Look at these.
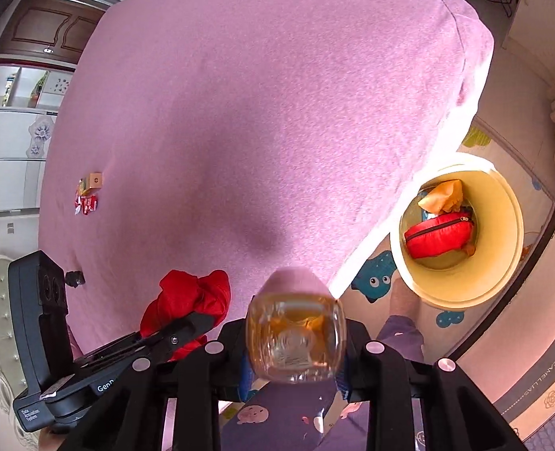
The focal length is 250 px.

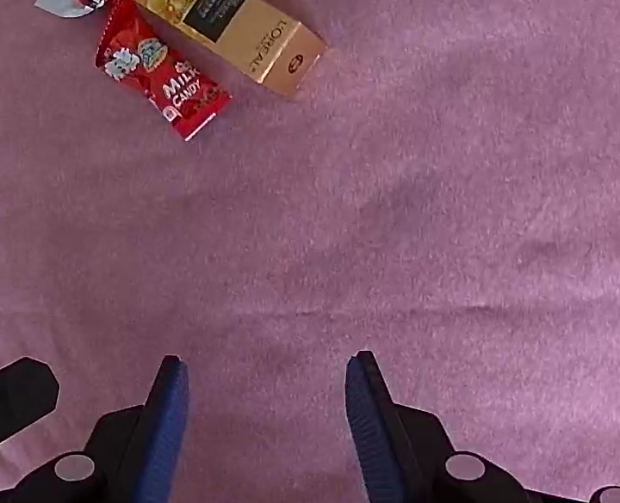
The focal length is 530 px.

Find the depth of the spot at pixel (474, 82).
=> 9.0 inches, roughly.
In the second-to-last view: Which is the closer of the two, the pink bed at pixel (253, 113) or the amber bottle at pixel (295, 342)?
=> That's the amber bottle.
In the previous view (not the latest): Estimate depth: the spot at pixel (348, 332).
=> 3.3 inches from the camera.
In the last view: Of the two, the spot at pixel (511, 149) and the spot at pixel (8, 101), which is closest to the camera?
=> The spot at pixel (511, 149) is nearer the lens.
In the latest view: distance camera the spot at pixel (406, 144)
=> The depth is 9.6 inches.
